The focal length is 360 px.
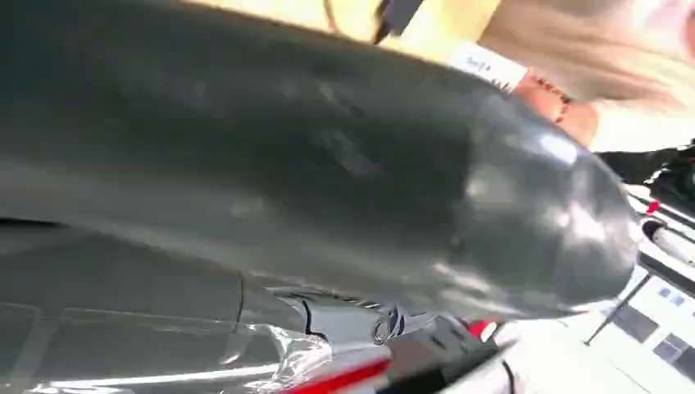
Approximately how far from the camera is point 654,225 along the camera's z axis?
4.598 ft

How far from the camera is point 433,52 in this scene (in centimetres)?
57.2

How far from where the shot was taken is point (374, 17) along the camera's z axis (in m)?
0.472
